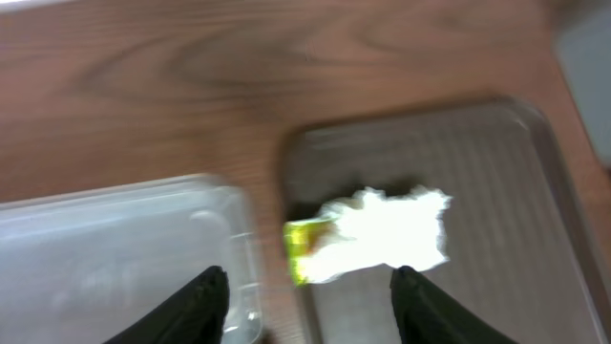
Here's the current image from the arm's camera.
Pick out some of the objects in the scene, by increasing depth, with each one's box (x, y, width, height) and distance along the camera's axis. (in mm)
- clear plastic container: [0, 176, 262, 168], 263 mm
- white plastic wrapper: [299, 186, 152, 98], 294 mm
- dark gray tray: [281, 99, 330, 245], 318 mm

